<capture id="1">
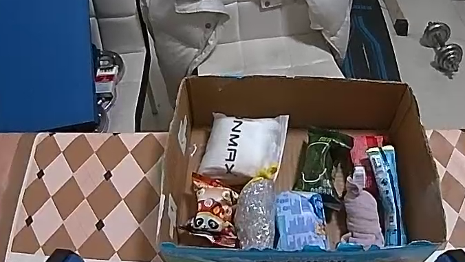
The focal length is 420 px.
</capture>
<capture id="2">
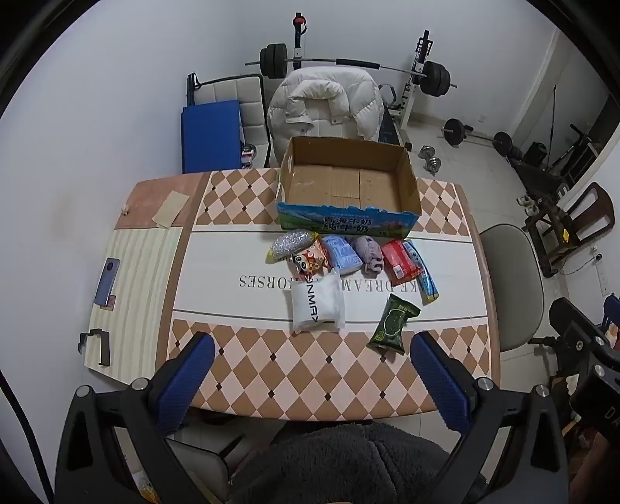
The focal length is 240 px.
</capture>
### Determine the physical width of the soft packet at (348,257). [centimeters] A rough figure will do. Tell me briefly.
Maybe 7cm.

